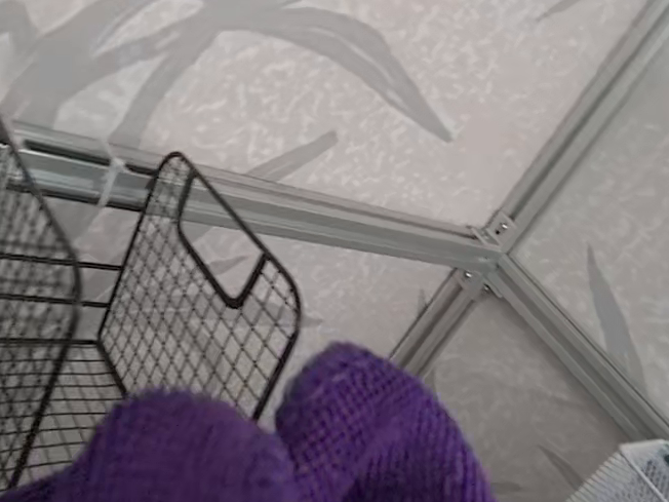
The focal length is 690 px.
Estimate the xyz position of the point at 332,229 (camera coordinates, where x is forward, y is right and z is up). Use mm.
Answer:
(626, -5, 19)

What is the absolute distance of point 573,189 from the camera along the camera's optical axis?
0.746 m

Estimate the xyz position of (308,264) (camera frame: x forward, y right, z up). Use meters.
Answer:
(0.667, -0.029, -0.012)

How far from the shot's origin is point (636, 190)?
70.2 centimetres

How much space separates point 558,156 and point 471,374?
243 millimetres

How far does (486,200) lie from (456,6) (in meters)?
0.241

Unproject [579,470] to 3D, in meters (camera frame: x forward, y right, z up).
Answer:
(0.711, 0.235, -0.202)

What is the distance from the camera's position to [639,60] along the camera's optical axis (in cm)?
69.0

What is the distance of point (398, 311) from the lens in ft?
2.608

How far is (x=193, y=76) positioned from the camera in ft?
1.555

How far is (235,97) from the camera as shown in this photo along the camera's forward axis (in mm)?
504

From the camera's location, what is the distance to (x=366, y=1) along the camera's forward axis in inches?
20.17

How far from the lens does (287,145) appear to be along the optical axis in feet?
1.834

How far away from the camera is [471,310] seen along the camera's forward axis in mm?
805
